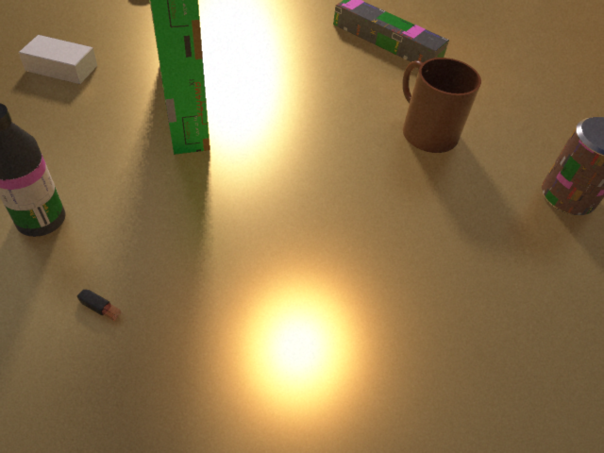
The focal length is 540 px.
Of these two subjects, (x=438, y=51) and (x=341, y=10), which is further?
(x=341, y=10)

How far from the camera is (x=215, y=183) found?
0.698 meters

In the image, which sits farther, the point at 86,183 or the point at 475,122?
the point at 475,122

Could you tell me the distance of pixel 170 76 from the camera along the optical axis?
63.2cm

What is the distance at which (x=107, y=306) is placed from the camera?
1.843 ft

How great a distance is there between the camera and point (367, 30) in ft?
3.027

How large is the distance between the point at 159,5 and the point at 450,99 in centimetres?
37.1

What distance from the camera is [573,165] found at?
66.1 cm

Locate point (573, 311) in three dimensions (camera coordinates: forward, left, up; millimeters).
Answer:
(613, -309, -97)

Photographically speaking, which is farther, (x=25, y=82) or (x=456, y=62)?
(x=25, y=82)

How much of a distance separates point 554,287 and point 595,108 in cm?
38.8

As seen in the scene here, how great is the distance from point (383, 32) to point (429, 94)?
256mm

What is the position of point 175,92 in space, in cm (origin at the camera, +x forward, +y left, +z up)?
(65.1, 15.3, 16.1)

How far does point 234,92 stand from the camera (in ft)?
2.689

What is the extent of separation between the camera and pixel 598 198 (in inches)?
26.85

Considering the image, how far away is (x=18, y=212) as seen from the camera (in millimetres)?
592

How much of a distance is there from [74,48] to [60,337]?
1.535 ft
